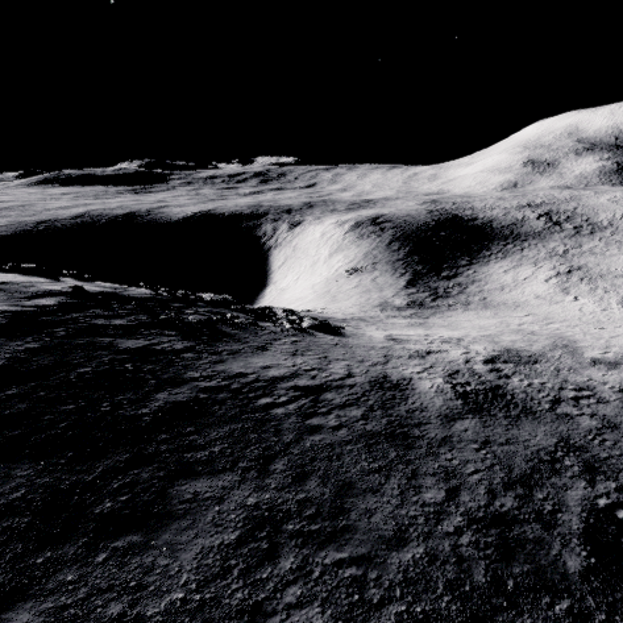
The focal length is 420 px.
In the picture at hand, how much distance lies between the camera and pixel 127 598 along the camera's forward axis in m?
7.91

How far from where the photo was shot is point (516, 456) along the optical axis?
1370 centimetres

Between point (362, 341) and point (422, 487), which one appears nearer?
point (422, 487)

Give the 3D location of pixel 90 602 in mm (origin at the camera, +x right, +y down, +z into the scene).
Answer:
(-3805, 4993, 7758)

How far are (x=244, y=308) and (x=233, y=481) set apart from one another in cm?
1642

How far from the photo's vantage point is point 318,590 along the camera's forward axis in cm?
856

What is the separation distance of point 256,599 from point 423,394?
10.8 m

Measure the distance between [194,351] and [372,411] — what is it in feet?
25.3

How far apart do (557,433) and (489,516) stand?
5998mm

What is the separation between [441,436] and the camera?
46.9ft

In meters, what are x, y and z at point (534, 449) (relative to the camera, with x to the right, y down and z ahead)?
(7.39, 4.55, 14.17)

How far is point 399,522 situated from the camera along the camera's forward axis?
34.5 feet

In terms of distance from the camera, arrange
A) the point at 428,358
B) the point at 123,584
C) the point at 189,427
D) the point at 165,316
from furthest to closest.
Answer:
the point at 428,358 → the point at 165,316 → the point at 189,427 → the point at 123,584

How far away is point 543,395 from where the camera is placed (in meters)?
18.2

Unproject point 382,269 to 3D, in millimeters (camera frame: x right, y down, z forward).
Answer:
(11265, -6718, 65930)

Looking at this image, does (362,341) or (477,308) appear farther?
(477,308)

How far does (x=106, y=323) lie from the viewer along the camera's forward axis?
19113mm

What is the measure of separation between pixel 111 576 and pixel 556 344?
27.9 meters

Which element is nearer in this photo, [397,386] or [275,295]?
[397,386]

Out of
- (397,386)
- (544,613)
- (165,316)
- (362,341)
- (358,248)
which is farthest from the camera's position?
(358,248)

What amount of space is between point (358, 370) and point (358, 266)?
50728 mm

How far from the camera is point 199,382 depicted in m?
15.3

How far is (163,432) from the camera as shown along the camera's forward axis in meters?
12.3
